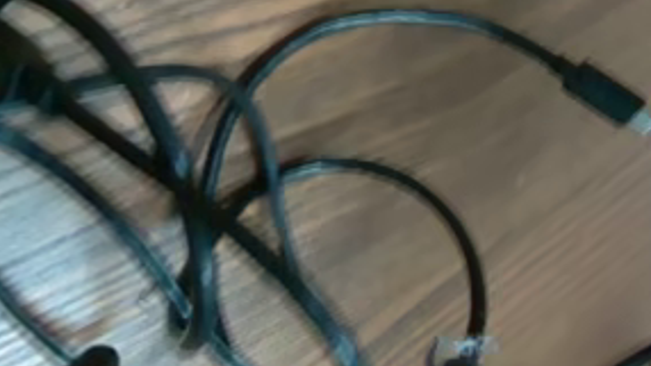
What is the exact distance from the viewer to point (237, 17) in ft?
0.647

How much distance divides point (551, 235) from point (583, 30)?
97mm

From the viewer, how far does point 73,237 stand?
0.639 feet

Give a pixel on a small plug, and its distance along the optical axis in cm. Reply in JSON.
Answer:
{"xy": [608, 96], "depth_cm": 22.9}

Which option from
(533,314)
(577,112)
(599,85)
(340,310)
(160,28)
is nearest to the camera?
(160,28)

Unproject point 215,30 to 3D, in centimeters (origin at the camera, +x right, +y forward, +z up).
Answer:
(-3.0, 19.4, 4.1)

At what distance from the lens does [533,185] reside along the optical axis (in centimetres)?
31.8

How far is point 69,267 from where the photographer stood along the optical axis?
0.197 m

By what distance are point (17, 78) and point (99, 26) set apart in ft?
0.080

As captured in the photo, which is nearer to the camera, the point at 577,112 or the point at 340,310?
the point at 340,310

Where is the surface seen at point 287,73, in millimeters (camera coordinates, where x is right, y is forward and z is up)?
(-11, 215, 32)

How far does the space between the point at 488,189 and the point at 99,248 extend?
0.161 metres

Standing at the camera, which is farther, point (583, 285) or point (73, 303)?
point (583, 285)

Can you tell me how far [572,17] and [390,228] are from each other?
0.109m

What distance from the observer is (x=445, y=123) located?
26.7 centimetres

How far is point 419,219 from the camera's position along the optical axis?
0.281 m

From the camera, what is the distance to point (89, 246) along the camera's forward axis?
0.652ft

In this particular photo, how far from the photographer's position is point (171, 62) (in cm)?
19.1
